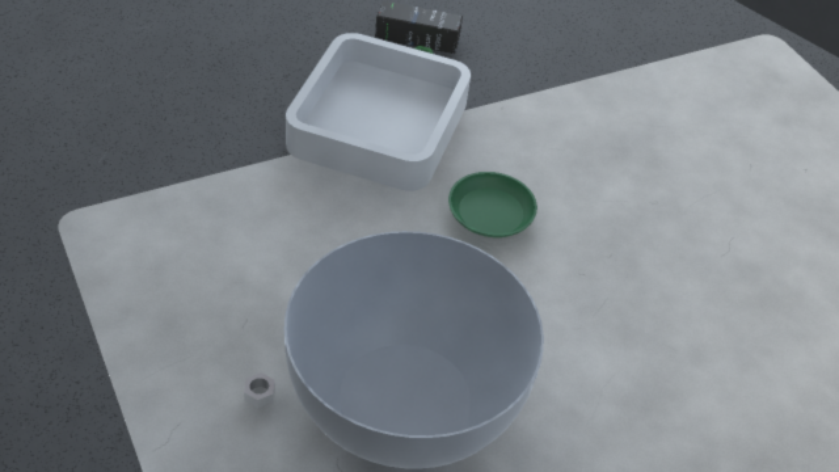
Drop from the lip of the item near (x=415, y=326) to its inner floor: 6.5 centimeters
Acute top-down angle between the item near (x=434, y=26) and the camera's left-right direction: 11 deg
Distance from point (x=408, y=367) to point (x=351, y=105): 22.8 centimeters
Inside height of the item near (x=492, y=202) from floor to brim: 0.8 centimeters
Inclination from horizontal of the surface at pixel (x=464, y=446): 84 deg
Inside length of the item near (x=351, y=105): 10.1 centimeters
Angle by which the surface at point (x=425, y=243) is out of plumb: 1 deg
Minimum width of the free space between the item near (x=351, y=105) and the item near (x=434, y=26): 3.4 centimeters
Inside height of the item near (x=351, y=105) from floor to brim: 2.1 centimeters
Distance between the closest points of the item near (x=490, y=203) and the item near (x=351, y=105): 1.9 centimeters
